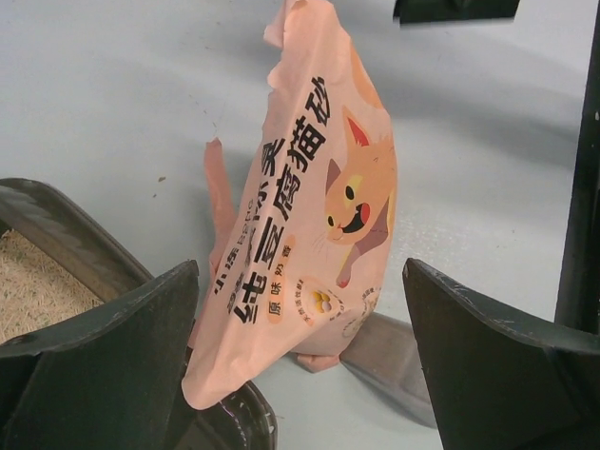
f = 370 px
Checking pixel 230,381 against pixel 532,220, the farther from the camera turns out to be pixel 532,220.
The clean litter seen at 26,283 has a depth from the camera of 35.9cm.
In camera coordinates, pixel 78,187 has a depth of 39.0cm.
